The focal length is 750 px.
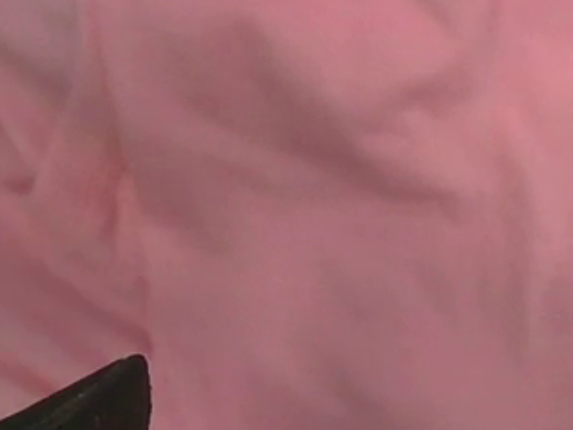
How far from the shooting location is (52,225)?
0.754 ft

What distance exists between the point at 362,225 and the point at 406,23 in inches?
2.25

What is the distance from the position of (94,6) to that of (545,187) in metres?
0.14

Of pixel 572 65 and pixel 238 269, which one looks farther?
pixel 238 269

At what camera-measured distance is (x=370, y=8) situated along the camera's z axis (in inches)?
8.26

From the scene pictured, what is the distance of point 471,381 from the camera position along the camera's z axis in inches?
8.59

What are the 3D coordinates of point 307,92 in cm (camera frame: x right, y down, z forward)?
(0.6, -3.4, 21.5)

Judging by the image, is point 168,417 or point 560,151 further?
point 168,417

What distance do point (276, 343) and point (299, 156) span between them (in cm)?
5.6

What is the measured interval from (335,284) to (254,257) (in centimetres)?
2.5

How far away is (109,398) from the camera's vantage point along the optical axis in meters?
0.13

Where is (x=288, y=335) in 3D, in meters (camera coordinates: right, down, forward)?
(0.001, 0.036, 0.224)

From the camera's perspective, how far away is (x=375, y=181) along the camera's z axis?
0.706 ft

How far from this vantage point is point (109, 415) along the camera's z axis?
12.8 centimetres

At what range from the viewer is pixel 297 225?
0.22m

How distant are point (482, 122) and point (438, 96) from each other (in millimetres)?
14

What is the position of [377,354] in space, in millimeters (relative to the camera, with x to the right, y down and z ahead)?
(27, 42, 221)

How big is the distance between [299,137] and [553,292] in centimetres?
8.6

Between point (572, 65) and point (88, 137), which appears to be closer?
point (572, 65)

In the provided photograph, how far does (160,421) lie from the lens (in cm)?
23.3

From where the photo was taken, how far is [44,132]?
0.744ft
